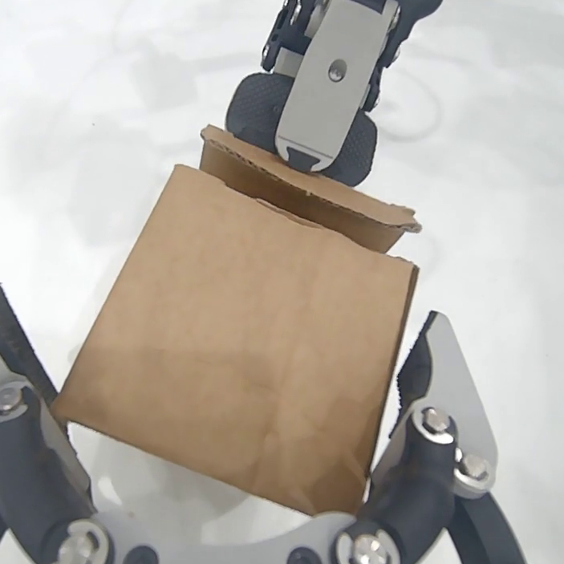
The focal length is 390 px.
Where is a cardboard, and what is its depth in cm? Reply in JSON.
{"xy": [241, 349], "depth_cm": 10.0}
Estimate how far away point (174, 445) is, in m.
0.09
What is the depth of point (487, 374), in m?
0.20
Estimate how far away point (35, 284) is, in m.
0.18
